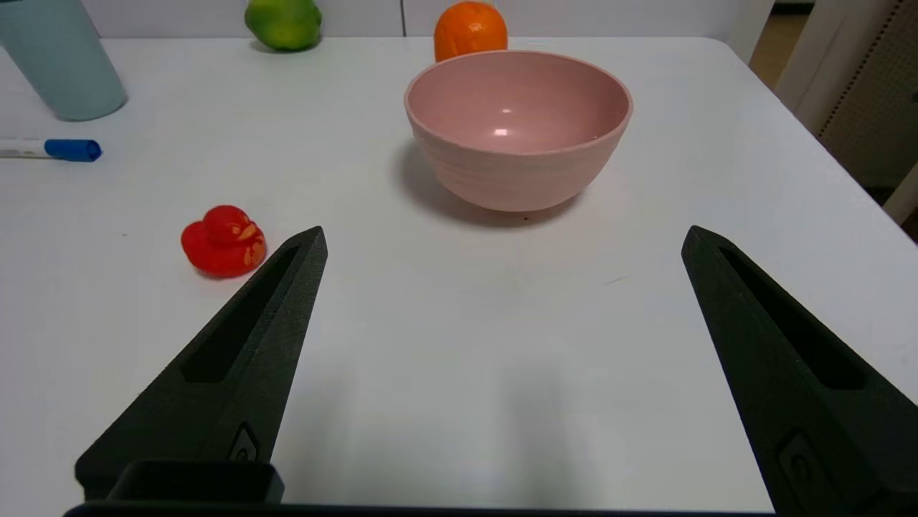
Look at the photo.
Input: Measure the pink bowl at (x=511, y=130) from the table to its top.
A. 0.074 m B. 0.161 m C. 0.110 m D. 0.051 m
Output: A.
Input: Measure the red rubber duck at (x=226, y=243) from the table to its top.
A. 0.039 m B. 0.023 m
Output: A.
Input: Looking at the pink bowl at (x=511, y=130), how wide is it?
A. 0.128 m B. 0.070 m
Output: A.
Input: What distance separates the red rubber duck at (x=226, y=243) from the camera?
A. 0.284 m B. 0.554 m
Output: A.
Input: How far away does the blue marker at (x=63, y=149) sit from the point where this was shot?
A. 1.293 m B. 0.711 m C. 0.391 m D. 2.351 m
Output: C.
